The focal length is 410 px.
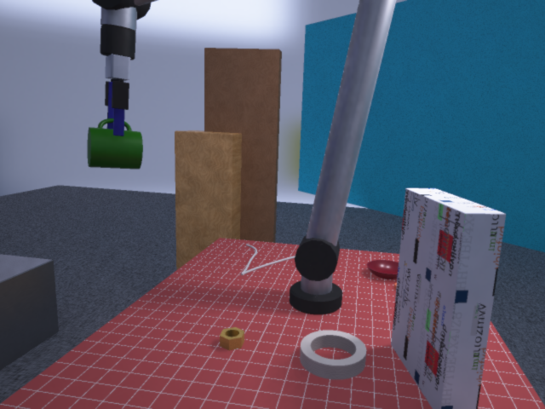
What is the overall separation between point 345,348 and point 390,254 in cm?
59.7

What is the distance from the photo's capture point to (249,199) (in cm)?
212.9

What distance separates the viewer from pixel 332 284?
0.91 meters

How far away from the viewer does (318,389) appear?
1.972 feet

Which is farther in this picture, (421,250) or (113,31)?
(113,31)

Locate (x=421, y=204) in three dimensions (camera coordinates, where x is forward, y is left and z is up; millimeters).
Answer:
(605, -227, 0)

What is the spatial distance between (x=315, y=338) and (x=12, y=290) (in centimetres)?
161.7

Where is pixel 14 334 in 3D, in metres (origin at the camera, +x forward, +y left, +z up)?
(1.839, 1.102, -0.559)

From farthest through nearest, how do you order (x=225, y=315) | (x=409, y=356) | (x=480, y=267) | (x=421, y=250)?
(x=225, y=315) → (x=409, y=356) → (x=421, y=250) → (x=480, y=267)

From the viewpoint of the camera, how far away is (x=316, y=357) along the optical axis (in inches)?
25.27

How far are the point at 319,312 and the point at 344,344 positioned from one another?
0.435ft

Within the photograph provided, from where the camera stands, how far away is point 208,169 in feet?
6.55

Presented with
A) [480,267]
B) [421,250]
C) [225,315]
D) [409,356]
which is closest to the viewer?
[480,267]

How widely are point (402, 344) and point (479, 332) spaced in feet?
0.58

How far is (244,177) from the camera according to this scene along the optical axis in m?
2.11

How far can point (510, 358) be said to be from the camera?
0.69 meters

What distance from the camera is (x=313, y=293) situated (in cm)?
85.1

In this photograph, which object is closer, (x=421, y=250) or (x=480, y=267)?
(x=480, y=267)

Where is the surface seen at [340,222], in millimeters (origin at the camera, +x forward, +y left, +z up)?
(830, -140, -38)

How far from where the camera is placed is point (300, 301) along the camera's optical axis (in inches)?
33.15

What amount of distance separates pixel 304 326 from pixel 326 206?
0.24 meters

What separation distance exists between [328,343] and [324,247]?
0.615 ft
